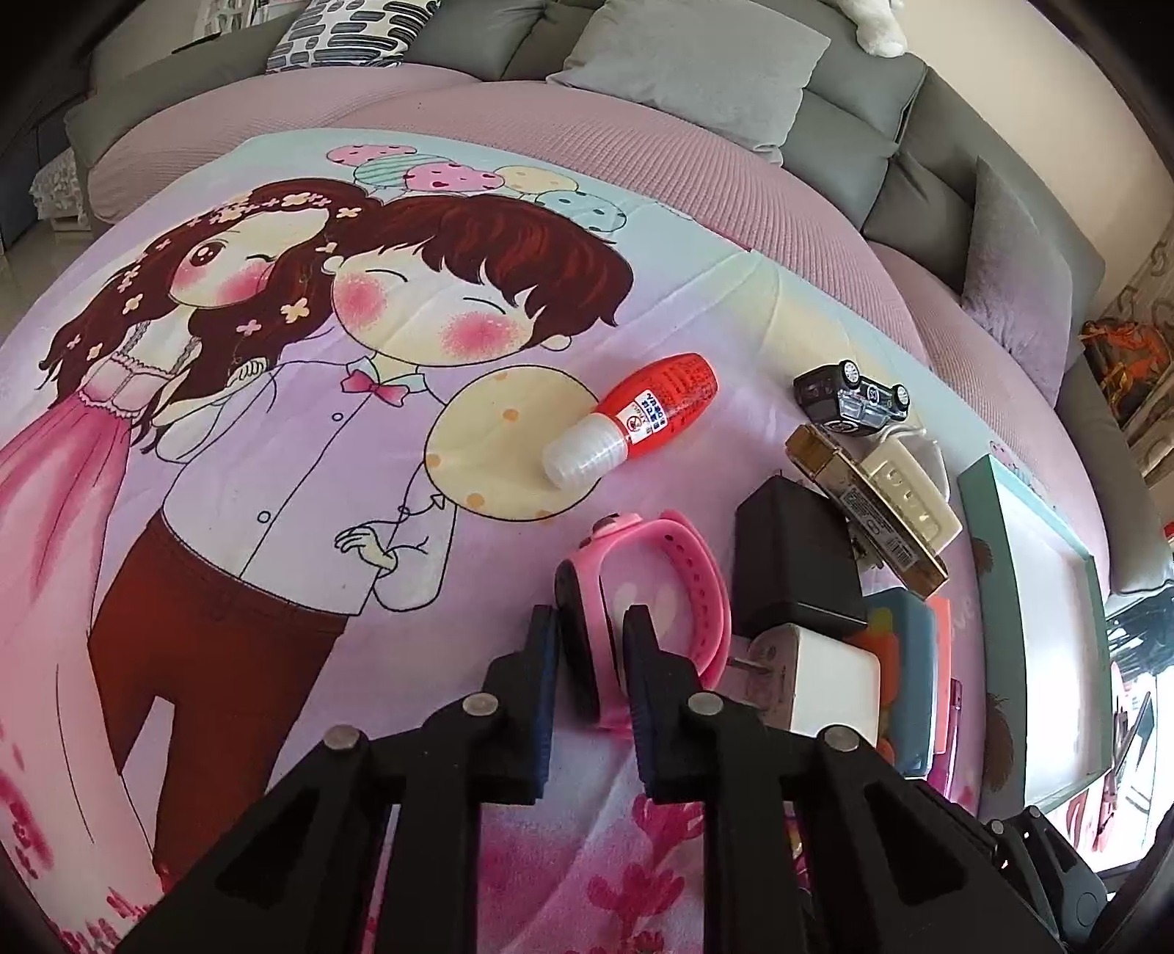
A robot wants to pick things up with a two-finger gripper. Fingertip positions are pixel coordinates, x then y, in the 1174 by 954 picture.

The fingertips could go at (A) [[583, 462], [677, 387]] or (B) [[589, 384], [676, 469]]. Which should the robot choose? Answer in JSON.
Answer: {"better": "B", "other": "too_narrow"}

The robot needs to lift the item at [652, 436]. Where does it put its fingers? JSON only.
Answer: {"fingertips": [[554, 374], [735, 464]]}

